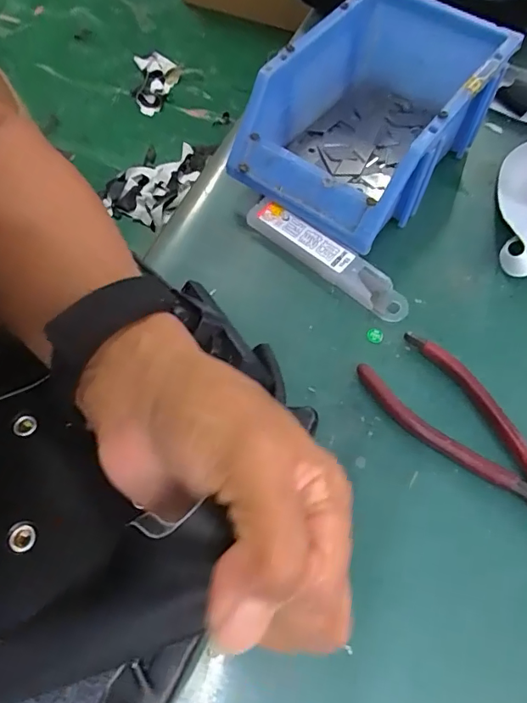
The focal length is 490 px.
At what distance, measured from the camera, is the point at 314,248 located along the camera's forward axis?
0.333 meters

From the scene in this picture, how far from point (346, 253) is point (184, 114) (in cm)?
128.8

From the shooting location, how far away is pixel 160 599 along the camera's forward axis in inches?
5.75

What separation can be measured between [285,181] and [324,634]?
267 millimetres

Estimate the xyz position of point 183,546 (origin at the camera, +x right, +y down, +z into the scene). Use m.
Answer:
(-0.023, 0.055, 0.141)

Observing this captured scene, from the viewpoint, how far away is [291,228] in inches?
13.42

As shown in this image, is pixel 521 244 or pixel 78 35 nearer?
pixel 521 244

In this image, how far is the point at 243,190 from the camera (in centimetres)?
35.1

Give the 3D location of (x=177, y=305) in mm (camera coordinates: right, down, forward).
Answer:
(-36, -19, 207)

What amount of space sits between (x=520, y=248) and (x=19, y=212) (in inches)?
11.59

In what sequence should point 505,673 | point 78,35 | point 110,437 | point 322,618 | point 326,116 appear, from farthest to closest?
point 78,35 > point 326,116 > point 505,673 > point 110,437 > point 322,618

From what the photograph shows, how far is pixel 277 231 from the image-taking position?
1.120 feet

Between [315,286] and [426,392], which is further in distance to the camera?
[315,286]

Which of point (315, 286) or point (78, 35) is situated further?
point (78, 35)

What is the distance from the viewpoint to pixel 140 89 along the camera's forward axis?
1472 millimetres

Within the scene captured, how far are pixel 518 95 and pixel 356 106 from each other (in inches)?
5.09

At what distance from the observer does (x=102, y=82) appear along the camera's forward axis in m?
1.546

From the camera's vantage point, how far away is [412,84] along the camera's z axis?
1.292 ft

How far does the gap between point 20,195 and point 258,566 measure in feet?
0.690

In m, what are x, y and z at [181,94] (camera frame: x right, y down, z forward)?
(-0.256, -0.799, 1.515)

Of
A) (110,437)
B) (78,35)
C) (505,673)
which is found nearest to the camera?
(110,437)

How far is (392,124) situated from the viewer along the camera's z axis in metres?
0.396

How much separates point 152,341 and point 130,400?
0.087 feet
